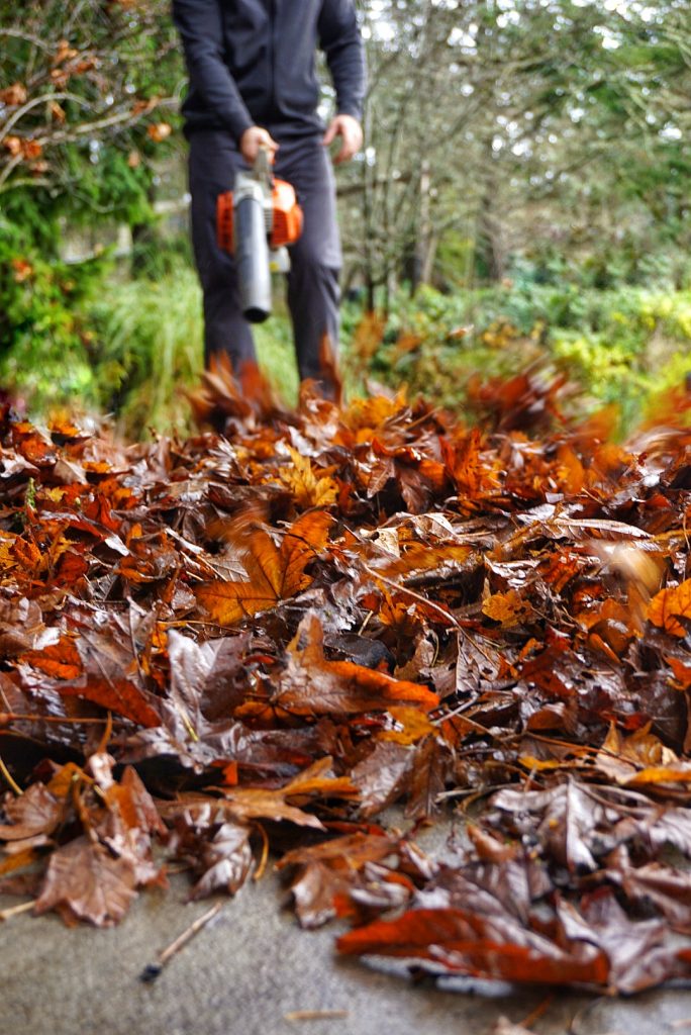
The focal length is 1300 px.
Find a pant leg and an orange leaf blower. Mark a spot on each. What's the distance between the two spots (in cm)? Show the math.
Pant leg: pixel (313, 255), depth ≈ 329.0 cm
Orange leaf blower: pixel (258, 232), depth ≈ 302.0 cm
Gap in the image plane ≈ 12.3 cm
Depth gap = 329.0 - 302.0 = 27.0 cm
Distance = sqrt(gap in the image plane^2 + depth gap^2) = sqrt(12.3^2 + 27.0^2) = 29.7 cm
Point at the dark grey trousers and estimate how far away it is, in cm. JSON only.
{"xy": [303, 255], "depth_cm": 329.2}
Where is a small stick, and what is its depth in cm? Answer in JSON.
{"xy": [413, 595], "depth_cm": 157.0}
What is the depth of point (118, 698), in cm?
142.7
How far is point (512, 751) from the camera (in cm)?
144.6
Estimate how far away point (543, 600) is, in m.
1.594
